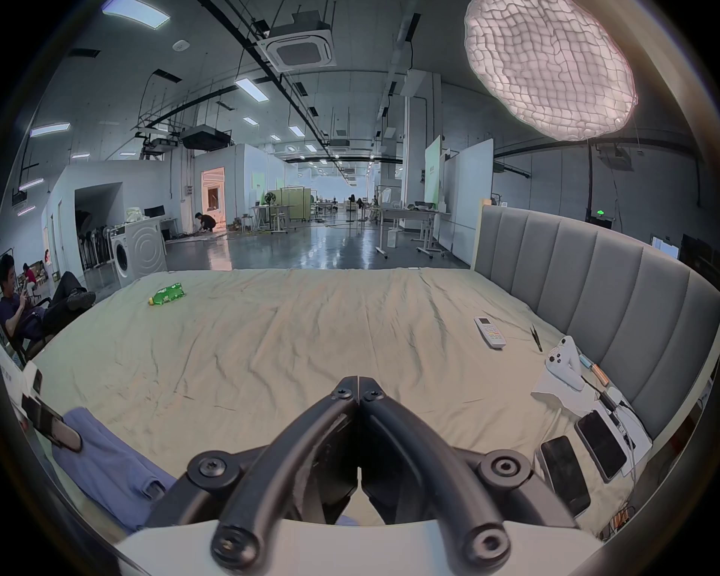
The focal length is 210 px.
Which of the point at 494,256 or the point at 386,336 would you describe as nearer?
the point at 386,336

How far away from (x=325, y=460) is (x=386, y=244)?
417.9 cm

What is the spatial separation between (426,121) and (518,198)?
470.1 cm

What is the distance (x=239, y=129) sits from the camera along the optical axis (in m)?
5.093

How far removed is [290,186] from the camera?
6.259 m

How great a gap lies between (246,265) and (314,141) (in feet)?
18.984

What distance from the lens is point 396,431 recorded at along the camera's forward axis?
6.3 centimetres

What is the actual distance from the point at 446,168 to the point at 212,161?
7.087 m

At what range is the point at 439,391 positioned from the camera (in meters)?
0.348

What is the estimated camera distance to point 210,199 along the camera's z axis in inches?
227.50

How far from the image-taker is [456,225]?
10.437 ft

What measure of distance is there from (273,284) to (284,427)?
615mm

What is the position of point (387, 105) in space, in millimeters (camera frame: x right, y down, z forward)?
(848, -5643, 4962)

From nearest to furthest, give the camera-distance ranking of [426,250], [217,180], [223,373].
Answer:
[223,373]
[426,250]
[217,180]

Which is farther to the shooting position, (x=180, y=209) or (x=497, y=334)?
(x=180, y=209)

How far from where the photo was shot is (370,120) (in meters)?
5.888

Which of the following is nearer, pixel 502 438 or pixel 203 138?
pixel 502 438

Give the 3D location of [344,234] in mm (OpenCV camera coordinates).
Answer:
(-368, -1247, 4883)

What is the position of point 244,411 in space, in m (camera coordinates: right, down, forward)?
(-0.196, 0.208, 0.285)

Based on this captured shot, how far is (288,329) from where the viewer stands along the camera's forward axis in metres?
0.520

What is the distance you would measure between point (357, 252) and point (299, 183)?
4600 millimetres

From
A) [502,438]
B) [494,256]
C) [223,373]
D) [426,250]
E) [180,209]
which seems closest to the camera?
[502,438]

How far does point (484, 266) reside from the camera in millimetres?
918
